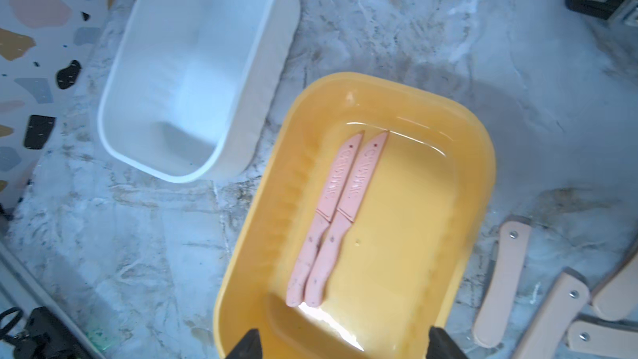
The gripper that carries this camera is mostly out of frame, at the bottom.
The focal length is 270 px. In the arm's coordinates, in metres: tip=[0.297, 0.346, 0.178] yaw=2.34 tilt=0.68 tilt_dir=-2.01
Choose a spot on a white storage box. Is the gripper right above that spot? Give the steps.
White storage box: pixel (193, 66)
Where the gripper would land: (394, 280)
Offset right in the image ≈ -0.244 m
Offset up in the image ≈ 0.231 m
Image right, in the arm's axes = (cos(yaw), sin(yaw)) = (cos(2.34), sin(2.34)) = (-0.696, 0.718)
Image up, in the arm's axes = (-sin(yaw), cos(yaw)) = (-0.718, -0.696)
Move = offset right · image right + offset up · image up = -0.244 · (-0.696, 0.718) + 0.231 · (-0.718, -0.696) = (0.004, -0.336) m
Goal = tip + move = (0.297, 0.346) + (0.004, -0.336) = (0.301, 0.010) m
Length of the move = √(0.004² + (-0.336)²) = 0.336 m
Lined up (within 0.02 m)? 0.336 ≥ 0.02, so no
